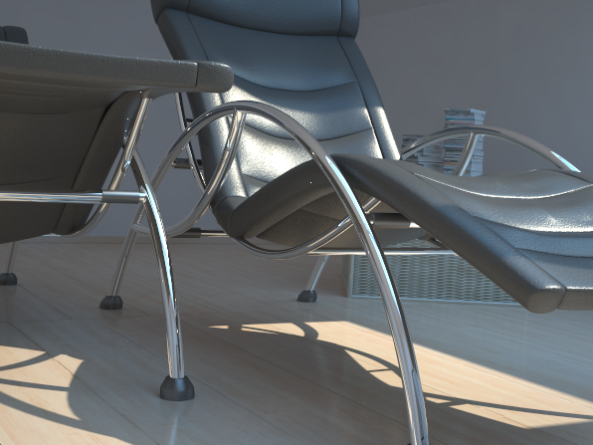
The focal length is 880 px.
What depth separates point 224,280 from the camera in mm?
3879

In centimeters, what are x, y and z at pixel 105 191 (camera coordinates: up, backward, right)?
(7, -208, -44)

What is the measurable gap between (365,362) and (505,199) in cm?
72

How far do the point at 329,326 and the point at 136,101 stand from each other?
1.18 meters

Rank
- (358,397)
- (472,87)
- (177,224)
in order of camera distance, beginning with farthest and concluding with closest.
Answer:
(472,87), (177,224), (358,397)

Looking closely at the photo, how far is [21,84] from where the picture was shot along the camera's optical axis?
155 cm

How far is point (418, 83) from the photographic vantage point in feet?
17.0

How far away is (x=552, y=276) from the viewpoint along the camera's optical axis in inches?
57.8

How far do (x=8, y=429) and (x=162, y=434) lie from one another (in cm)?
28

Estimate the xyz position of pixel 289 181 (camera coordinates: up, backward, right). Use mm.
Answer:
(94, -2025, -16)

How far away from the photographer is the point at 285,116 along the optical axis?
6.49 feet

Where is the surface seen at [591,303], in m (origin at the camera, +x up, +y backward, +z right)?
(-0.14, -1.48, 0.50)

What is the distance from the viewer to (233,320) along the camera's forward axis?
2920 mm

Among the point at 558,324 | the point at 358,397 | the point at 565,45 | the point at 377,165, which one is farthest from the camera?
the point at 565,45

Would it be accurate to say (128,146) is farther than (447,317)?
No

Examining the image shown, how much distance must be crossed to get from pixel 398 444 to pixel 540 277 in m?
0.46

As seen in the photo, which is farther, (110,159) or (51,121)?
(110,159)

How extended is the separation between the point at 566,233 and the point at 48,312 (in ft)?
5.87

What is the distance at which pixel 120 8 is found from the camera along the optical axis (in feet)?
16.8

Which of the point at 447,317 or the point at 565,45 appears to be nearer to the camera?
the point at 447,317

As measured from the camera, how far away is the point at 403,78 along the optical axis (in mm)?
5315

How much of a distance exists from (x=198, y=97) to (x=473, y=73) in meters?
2.56

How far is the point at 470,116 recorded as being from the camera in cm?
365
